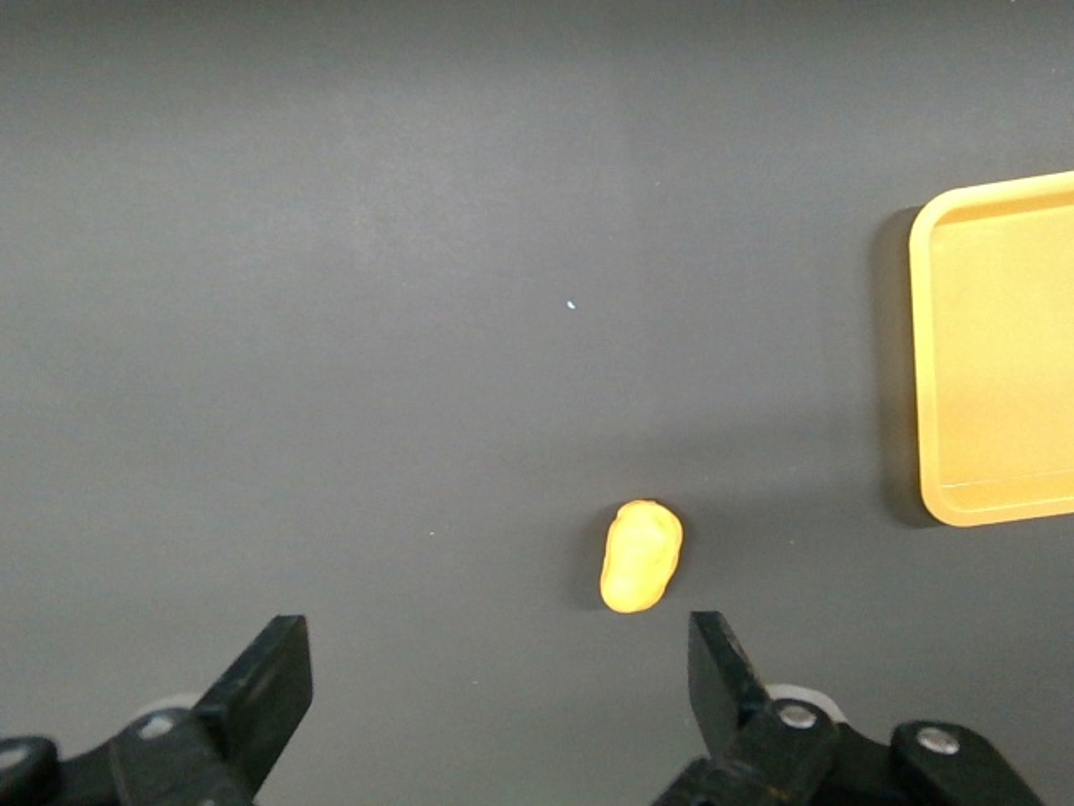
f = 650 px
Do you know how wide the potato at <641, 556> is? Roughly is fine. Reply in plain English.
A grasp on the potato at <641, 556> requires a jaw opening of about 60mm.

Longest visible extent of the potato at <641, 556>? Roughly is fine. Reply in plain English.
In the real world, the longest dimension of the potato at <641, 556> is about 93mm.

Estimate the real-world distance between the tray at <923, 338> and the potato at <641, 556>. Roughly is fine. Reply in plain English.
Measured point to point, the tray at <923, 338> and the potato at <641, 556> are 277mm apart.

